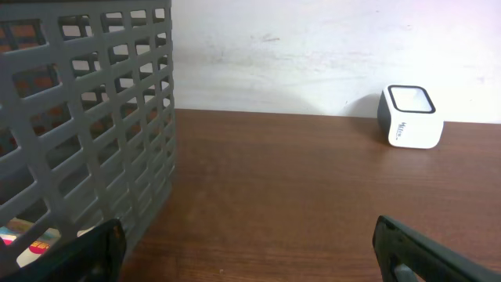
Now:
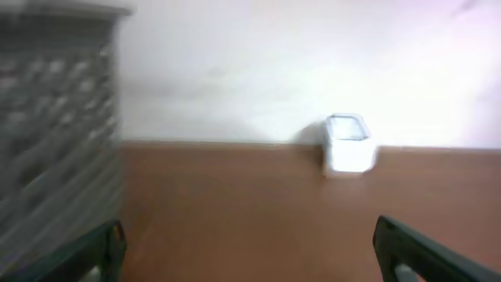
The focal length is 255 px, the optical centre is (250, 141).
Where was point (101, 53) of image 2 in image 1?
[157, 14]
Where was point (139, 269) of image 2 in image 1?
[194, 231]
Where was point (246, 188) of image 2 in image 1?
[296, 159]
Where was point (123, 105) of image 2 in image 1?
[174, 74]
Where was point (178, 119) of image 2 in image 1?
[227, 88]
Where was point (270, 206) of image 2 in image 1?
[322, 179]
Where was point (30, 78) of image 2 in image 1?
[94, 35]
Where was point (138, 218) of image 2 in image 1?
[191, 183]
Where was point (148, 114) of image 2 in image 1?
[198, 83]
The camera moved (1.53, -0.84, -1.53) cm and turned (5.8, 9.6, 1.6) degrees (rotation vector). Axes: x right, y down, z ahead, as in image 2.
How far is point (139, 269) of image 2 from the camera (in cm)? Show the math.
Match in image 1: (194, 231)
Lens distortion: small
Without the rotation = (194, 231) rotated by (-5.8, -9.6, -1.6) degrees = (147, 269)
Disparity in x = 147 - 139 = 8 px, too small to triangulate
Depth by eye: about 29.9 cm
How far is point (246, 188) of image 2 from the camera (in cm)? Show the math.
Match in image 1: (296, 159)
Lens distortion: small
Without the rotation = (296, 159) rotated by (-5.8, -9.6, -1.6) degrees = (254, 184)
Disparity in x = 254 - 246 = 8 px, too small to triangulate
Depth by eye: about 46.2 cm
